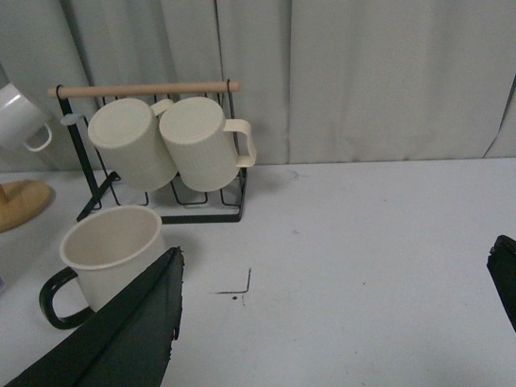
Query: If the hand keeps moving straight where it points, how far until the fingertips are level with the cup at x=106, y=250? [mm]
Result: The forward distance from the fingertips along the tool axis to the cup at x=106, y=250 is 234mm.
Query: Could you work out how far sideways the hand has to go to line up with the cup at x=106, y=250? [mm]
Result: I need to move sideways to line up with the cup at x=106, y=250, and the move is 212mm to the left.
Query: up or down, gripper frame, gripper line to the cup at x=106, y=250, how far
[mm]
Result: In the wrist camera image, the vertical offset of the cup at x=106, y=250 from the gripper's pointing line is 219mm down.
